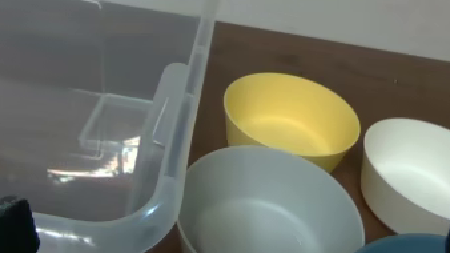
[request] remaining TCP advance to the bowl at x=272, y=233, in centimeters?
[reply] Around 15.9 cm
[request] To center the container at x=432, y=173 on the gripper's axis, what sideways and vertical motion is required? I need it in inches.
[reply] Right: 6.9 in, then down: 6.5 in
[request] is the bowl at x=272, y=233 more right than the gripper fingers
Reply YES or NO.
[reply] YES
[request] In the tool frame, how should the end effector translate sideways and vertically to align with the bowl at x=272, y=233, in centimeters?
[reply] Right: 2.6 cm, then down: 15.3 cm
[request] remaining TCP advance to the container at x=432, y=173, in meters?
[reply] Around 0.244 m
